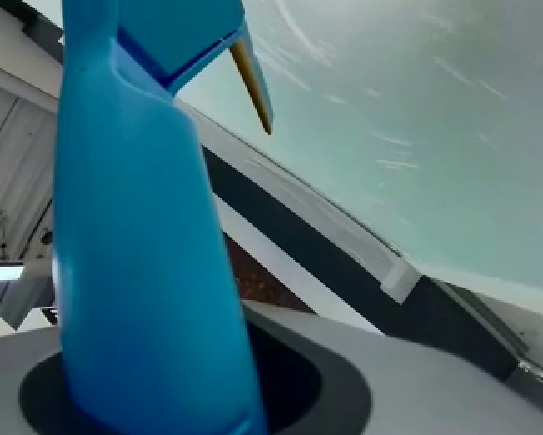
range to the point at column 5, row 150:
1.15 m
lens-to-point at column 280, row 299 distance:
2.50 m
the point at column 325, row 214 depth (from camera):
0.45 m
